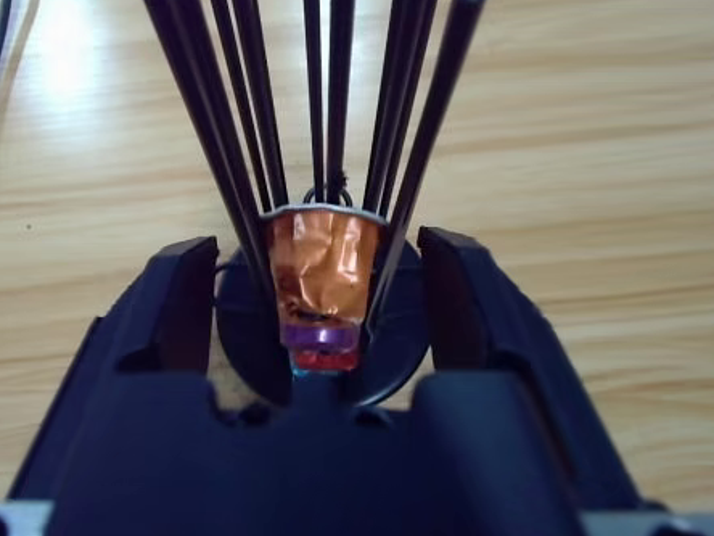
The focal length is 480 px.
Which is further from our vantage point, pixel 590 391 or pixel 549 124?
pixel 549 124

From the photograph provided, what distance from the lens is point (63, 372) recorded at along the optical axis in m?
0.23

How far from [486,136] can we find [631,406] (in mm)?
165

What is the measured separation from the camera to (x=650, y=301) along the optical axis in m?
0.26

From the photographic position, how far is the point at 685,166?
0.30 meters

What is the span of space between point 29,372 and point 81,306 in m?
0.04

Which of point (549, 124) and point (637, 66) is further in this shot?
point (637, 66)

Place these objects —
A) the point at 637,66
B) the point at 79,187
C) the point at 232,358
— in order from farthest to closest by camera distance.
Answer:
the point at 637,66
the point at 79,187
the point at 232,358

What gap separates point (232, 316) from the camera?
9.13 inches

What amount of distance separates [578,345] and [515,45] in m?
0.20

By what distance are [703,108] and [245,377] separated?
0.32m

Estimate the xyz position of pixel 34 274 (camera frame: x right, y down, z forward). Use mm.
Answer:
(-174, 4, 244)

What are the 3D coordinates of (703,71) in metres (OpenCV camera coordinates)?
(0.224, -0.128, 0.326)

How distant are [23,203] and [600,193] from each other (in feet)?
1.09

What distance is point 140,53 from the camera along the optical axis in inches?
12.00

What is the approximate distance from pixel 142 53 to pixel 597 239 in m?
0.30

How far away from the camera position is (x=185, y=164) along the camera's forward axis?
27.6cm

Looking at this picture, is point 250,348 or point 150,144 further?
point 150,144

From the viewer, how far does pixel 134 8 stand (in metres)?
0.32

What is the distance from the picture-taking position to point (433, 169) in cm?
28.6

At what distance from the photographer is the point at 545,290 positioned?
262 millimetres

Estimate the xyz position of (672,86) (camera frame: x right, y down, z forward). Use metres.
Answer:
(0.200, -0.116, 0.320)

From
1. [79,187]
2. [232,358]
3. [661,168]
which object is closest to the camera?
[232,358]
